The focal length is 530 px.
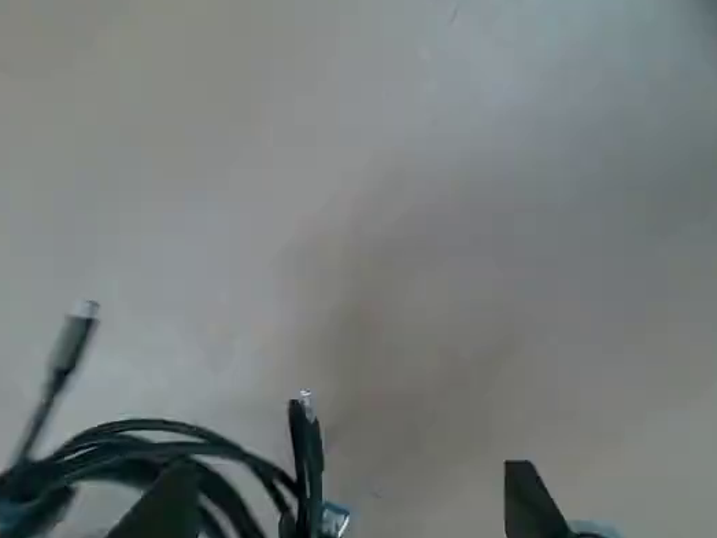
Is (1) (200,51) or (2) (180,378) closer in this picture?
(1) (200,51)

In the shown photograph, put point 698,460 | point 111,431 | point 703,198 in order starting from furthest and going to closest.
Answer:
point 111,431
point 698,460
point 703,198

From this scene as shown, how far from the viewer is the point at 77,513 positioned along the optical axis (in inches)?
16.83

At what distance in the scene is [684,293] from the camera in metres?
0.34

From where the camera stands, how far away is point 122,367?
1.333ft

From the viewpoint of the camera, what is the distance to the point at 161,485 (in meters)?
0.13

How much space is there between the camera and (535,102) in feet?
1.10

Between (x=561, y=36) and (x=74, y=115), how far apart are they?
335mm

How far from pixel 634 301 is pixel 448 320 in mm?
123

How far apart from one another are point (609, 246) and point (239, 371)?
0.27m

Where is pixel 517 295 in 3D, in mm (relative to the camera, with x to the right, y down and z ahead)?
(107, 18, 353)

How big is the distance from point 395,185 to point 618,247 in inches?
5.99

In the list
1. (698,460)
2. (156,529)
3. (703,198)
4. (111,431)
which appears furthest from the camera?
(111,431)

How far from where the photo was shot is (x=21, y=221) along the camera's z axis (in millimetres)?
404

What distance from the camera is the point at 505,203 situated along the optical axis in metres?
0.35

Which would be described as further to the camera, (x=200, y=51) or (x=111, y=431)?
(x=111, y=431)

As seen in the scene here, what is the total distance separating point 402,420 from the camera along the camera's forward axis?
377 mm

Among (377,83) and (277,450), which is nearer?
(377,83)

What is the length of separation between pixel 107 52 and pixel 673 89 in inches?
14.76

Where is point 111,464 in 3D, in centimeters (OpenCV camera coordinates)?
(-15.6, 12.4, 33.9)

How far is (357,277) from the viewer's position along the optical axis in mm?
369

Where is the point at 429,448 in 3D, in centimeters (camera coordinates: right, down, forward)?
(5.1, 12.9, 37.6)

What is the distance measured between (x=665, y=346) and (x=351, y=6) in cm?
30.4
